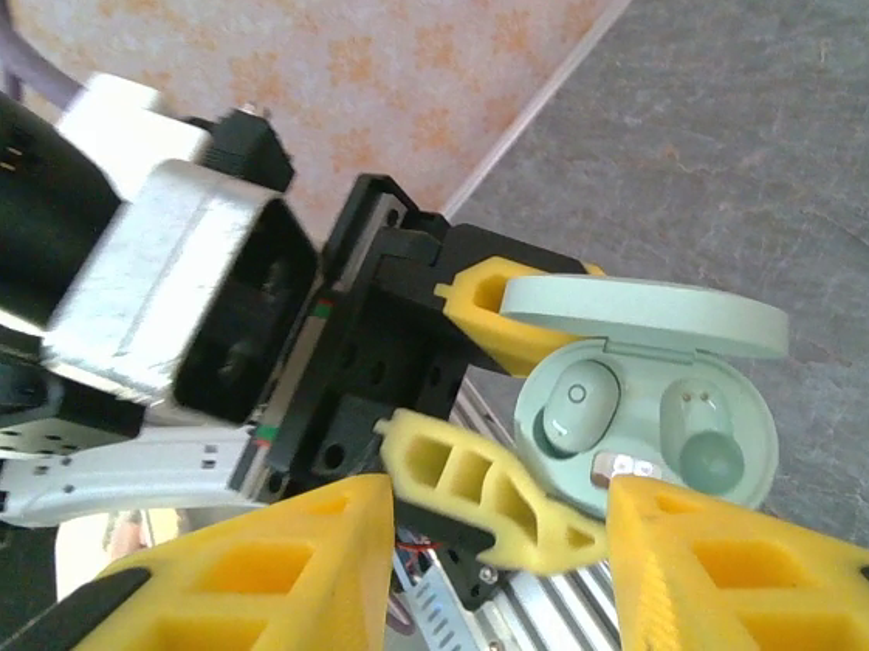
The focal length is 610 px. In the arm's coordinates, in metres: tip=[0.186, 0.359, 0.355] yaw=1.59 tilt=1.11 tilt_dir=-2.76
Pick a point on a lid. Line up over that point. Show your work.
Lid: at (628, 310)
Where the gripper would land: (859, 591)
Error right in the picture ~ 0.019 m (measured in the arm's xy plane; from this camera angle, the point appears left of the landing spot)
Error up in the picture ~ 0.035 m
Picture right, in the arm's axes = (cos(yaw), sin(yaw)) = (cos(1.59), sin(1.59)) = (-0.019, 1.000)
Picture up, in the arm's axes = (-sin(yaw), cos(yaw)) = (-1.000, -0.019)
Move = error right * picture right + error up * picture up = 0.019 * (-0.019, 1.000) + 0.035 * (-1.000, -0.019) = (-0.035, 0.018) m
Target = tip + move = (0.186, 0.359) + (-0.035, 0.018) = (0.151, 0.377) m
Distance to move = sqrt((-0.035)**2 + 0.018**2) = 0.039 m
Lined up before moving (within 0.02 m)? 0.039 >= 0.02, so no
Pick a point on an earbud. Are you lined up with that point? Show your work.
Earbud: at (580, 406)
Where the gripper would land: (859, 591)
Error right in the picture ~ -0.006 m
Error up in the picture ~ 0.028 m
Picture right, in the arm's axes = (cos(yaw), sin(yaw)) = (cos(1.59), sin(1.59)) = (-0.019, 1.000)
Picture up, in the arm's axes = (-sin(yaw), cos(yaw)) = (-1.000, -0.019)
Move = error right * picture right + error up * picture up = -0.006 * (-0.019, 1.000) + 0.028 * (-1.000, -0.019) = (-0.028, -0.007) m
Target = tip + move = (0.186, 0.359) + (-0.028, -0.007) = (0.158, 0.352) m
Distance to move = sqrt((-0.028)**2 + (-0.007)**2) = 0.029 m
Lined up (within 0.02 m)? 0.029 >= 0.02, so no
